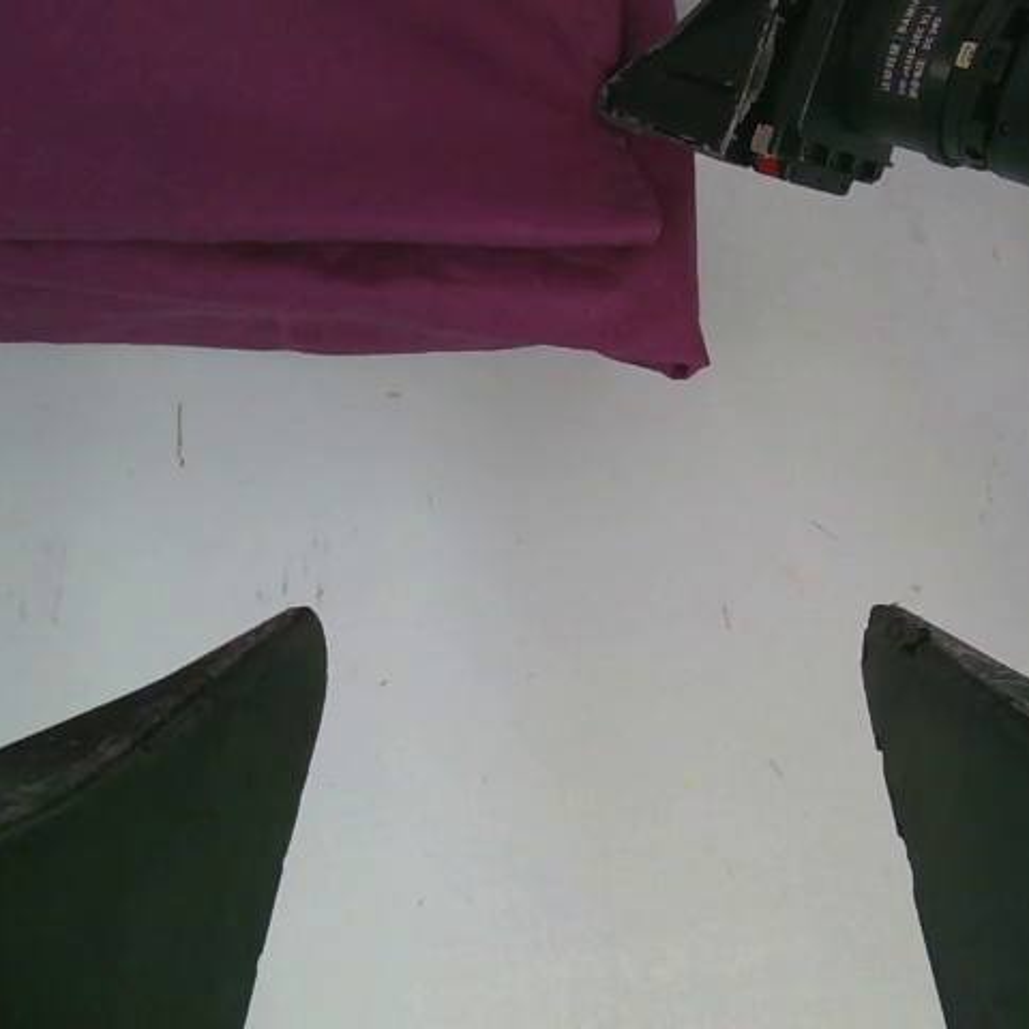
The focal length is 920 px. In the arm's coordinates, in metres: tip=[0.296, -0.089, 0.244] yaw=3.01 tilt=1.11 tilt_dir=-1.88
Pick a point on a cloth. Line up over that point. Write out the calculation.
Cloth: pixel (322, 176)
Spot straight below the gripper: (411, 672)
Offset right in the image ≈ -0.044 m
Offset up in the image ≈ 0.161 m
Image right, in the arm's axes = (cos(yaw), sin(yaw)) = (cos(3.01), sin(3.01)) = (-0.991, 0.131)
Image up, in the arm's axes = (-sin(yaw), cos(yaw)) = (-0.131, -0.991)
Move = offset right * image right + offset up * image up = -0.044 * (-0.991, 0.131) + 0.161 * (-0.131, -0.991) = (0.023, -0.165) m
New position = tip + move = (0.296, -0.089) + (0.023, -0.165) = (0.319, -0.254) m
Length of the move = sqrt(0.023^2 + (-0.165)^2) = 0.167 m
Already lined up (within 0.02 m)? 0.167 >= 0.02, so no
